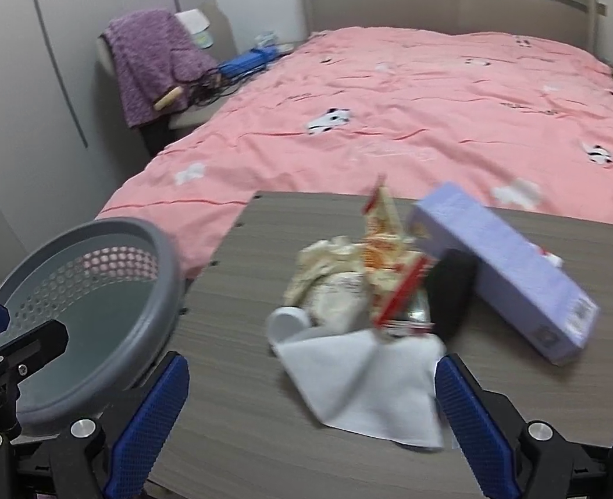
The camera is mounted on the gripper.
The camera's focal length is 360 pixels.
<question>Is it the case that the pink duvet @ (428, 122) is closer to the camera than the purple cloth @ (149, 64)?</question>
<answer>Yes.</answer>
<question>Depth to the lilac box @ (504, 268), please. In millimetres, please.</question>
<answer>About 206 millimetres.</answer>
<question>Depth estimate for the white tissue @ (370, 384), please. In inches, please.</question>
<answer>Estimated at 7.8 inches.</answer>
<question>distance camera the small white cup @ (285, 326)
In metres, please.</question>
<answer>The depth is 0.236 metres.</answer>
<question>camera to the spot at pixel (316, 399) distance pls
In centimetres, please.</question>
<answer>19.8 centimetres.</answer>
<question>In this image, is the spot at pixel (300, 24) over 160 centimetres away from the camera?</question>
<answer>Yes.</answer>
